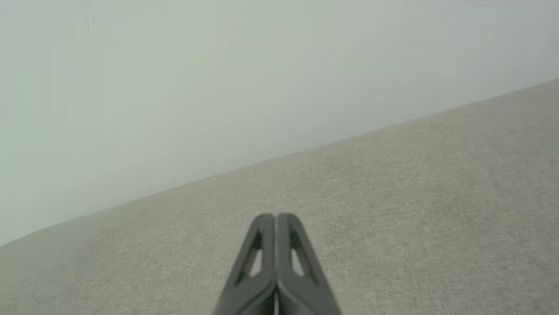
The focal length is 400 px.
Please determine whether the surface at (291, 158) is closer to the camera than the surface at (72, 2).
yes

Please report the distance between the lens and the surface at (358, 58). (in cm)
62.8

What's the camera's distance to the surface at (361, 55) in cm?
62.5

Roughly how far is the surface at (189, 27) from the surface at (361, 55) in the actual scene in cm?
27.3

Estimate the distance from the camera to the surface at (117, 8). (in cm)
63.9

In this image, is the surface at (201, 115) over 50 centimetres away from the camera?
yes

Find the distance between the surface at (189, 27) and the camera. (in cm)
63.8

